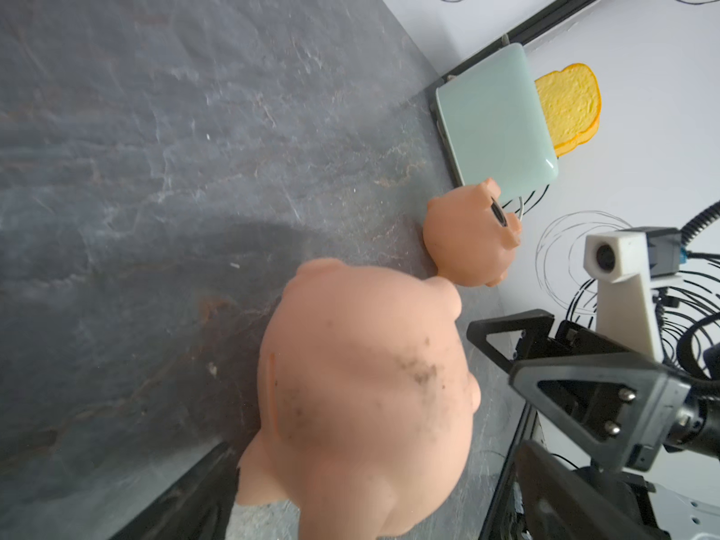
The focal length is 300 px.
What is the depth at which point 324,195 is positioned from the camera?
0.250 metres

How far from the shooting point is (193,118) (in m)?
0.175

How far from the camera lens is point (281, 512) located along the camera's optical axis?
0.158 m

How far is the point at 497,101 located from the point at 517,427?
0.530 meters

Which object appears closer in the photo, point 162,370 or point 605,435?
point 162,370

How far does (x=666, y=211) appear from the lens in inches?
21.06

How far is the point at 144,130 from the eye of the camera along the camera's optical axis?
0.503ft

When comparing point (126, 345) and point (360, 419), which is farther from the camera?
point (126, 345)

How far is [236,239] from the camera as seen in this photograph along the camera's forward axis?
0.178 metres

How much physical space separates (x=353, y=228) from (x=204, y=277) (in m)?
0.141

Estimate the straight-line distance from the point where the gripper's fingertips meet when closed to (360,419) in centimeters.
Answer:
1.1

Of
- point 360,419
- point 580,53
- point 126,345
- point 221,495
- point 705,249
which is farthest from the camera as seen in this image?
point 580,53

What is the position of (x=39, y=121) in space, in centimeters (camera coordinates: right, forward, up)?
(-12.3, 12.4, 5.3)

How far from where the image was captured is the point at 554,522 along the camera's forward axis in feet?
0.240

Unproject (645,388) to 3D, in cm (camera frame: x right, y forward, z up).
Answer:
(15.8, 15.7, -6.1)

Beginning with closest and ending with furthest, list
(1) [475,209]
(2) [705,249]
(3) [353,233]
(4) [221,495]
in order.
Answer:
1. (4) [221,495]
2. (3) [353,233]
3. (1) [475,209]
4. (2) [705,249]

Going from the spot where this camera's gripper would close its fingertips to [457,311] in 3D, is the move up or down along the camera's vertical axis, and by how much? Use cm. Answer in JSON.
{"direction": "up", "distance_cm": 3.2}

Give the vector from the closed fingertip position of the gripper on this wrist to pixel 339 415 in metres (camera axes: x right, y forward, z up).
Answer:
(-0.012, 0.011, 0.004)

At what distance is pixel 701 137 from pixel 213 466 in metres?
0.820

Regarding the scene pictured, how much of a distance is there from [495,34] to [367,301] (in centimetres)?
79.6

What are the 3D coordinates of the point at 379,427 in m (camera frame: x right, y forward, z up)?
(0.007, 0.104, -0.051)

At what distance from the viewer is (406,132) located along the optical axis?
434 millimetres

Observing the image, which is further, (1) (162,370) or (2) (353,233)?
(2) (353,233)

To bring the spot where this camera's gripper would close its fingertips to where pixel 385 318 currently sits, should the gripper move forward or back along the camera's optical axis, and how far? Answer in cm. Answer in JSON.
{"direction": "forward", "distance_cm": 2.0}

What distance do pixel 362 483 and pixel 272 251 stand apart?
0.135 metres

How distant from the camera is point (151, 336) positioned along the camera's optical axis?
0.134 metres

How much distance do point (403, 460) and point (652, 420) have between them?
0.160 meters
